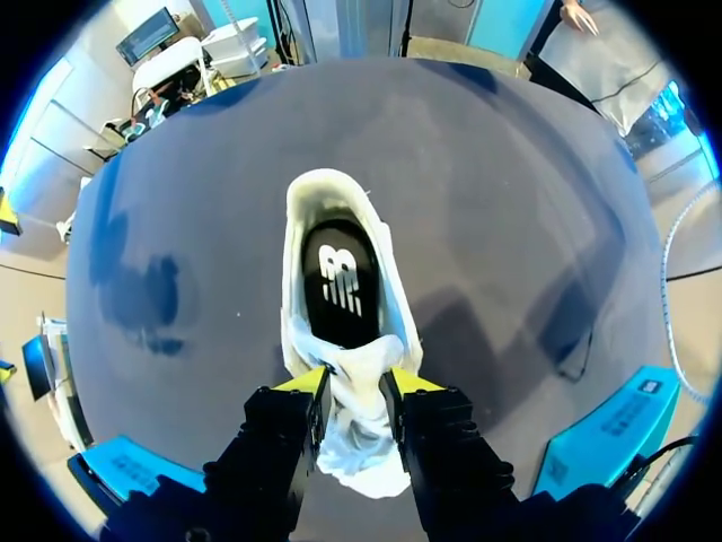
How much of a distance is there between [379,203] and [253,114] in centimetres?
24.4

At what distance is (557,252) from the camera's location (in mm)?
231

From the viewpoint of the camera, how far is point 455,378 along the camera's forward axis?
0.219 meters

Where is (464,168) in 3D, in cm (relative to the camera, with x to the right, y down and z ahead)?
(12.6, -12.9, 24.8)

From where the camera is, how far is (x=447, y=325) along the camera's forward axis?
226 millimetres

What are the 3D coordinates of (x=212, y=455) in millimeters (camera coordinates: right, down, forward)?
(-202, 247, 210)

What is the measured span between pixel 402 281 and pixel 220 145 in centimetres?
31.4

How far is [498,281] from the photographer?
0.754 ft

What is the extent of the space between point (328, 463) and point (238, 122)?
1.386ft

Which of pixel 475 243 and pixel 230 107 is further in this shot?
pixel 230 107

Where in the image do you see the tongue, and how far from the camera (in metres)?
[359, 434], 0.132 metres

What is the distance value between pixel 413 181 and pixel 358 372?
21.4 centimetres

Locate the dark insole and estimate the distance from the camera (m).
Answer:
(340, 283), 0.193 m

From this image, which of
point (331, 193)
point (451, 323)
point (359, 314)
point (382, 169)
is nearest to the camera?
point (331, 193)

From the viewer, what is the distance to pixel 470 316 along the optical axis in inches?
8.92

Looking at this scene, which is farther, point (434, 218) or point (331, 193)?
point (434, 218)

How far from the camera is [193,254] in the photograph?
0.803 ft

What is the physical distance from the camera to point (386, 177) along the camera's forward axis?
0.248 m

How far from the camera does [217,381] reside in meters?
0.225
